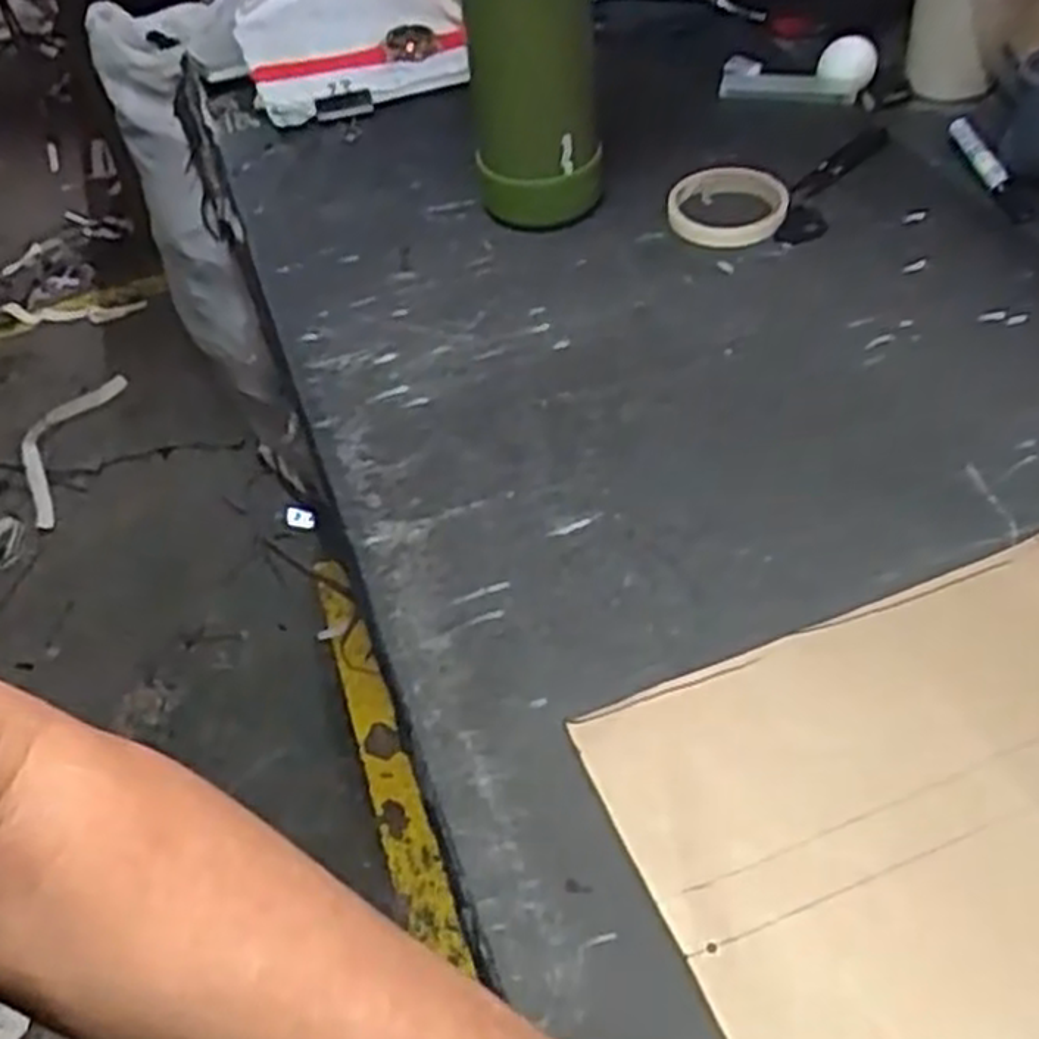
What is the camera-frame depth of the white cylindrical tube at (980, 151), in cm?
84.1
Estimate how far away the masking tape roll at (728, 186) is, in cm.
79.3
